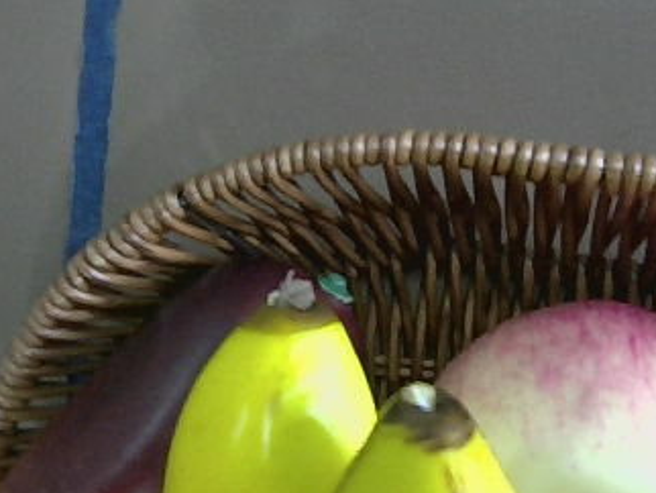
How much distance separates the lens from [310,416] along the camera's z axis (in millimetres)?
147

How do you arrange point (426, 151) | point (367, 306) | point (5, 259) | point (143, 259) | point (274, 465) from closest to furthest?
1. point (274, 465)
2. point (426, 151)
3. point (143, 259)
4. point (367, 306)
5. point (5, 259)

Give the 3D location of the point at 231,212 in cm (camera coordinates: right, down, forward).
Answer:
(-2.2, -0.8, 21.3)

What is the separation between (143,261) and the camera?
0.711ft

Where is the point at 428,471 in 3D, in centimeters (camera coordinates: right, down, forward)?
(1.4, 3.1, 13.4)

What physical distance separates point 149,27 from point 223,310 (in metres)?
0.087

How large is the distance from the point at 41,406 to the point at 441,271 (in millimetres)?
104

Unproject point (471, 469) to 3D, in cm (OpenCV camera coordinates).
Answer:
(2.0, 3.1, 13.5)

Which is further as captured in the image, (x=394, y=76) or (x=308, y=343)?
(x=394, y=76)

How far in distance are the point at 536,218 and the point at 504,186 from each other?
0.039ft

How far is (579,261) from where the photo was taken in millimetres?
223

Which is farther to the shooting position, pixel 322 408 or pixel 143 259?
pixel 143 259

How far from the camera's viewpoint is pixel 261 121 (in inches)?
9.58

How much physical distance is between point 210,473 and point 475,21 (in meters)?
0.129

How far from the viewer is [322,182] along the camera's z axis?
0.663 ft

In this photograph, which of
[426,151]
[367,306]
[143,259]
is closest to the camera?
[426,151]

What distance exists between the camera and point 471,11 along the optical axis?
0.224m

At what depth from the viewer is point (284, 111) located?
0.792ft

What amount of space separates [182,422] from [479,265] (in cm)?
9.6

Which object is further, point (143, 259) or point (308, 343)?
point (143, 259)

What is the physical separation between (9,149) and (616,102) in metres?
0.163

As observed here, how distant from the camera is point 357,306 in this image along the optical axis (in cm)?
24.2

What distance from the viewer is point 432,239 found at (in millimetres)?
225
